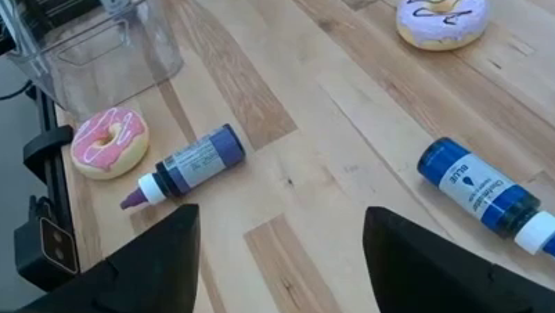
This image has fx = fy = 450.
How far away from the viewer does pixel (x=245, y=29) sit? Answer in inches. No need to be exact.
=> The camera is 21 inches from pixel (x=245, y=29).
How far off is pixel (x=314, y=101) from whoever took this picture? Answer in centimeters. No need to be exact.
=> Around 44 centimeters.
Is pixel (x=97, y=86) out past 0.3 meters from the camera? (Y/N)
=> Y.
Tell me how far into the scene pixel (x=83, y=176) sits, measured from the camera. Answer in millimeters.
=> That's 450 millimeters.
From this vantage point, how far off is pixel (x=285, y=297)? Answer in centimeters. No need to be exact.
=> It's 33 centimeters away.
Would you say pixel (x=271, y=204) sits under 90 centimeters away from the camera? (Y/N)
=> Y.
